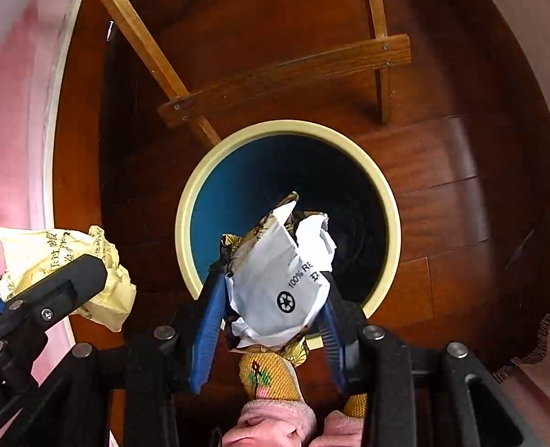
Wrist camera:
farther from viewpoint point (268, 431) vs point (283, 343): Point (268, 431)
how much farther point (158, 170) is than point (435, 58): 18.6 cm
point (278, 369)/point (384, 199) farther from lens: Point (278, 369)
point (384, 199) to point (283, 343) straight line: 20.3 cm
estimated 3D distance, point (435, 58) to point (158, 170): 67.8 cm
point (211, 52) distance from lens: 59.5 cm
